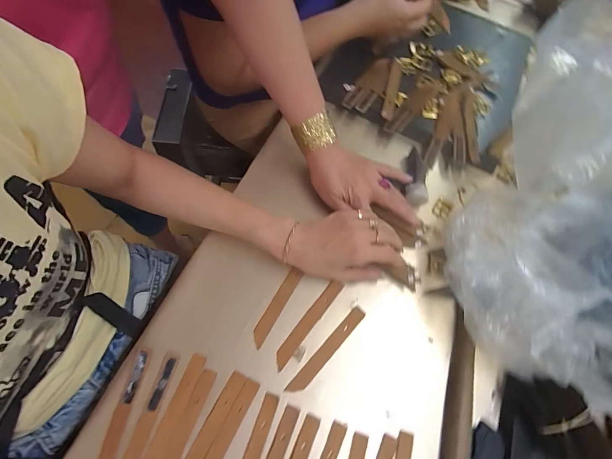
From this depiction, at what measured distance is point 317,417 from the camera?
1.185 feet

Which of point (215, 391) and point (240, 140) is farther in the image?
point (240, 140)

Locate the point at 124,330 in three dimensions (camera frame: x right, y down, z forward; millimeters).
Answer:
(-227, 126, 417)

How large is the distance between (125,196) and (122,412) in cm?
23.0

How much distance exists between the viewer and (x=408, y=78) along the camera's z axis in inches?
20.89

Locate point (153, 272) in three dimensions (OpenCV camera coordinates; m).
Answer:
(-0.224, 0.063, 0.488)

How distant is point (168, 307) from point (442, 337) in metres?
0.331

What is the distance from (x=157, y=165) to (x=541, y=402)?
19.27 inches

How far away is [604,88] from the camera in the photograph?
35.7cm

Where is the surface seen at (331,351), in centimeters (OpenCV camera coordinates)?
(3.0, 14.3, 39.0)

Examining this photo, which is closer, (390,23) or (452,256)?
(452,256)

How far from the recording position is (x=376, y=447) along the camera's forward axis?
0.356 metres

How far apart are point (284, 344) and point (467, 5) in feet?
2.266

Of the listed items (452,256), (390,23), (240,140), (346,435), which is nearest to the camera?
(346,435)

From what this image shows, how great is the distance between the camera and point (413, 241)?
445 mm

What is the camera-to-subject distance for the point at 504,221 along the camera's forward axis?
0.421 meters

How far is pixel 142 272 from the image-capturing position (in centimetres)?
48.1

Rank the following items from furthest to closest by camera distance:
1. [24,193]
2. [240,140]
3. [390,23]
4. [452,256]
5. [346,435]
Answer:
1. [240,140]
2. [390,23]
3. [452,256]
4. [346,435]
5. [24,193]

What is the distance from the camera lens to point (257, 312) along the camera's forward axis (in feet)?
1.310

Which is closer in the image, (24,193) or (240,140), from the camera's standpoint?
(24,193)

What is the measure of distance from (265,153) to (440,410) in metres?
0.393

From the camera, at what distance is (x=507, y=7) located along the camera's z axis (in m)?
0.649

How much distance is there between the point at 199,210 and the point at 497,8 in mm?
694
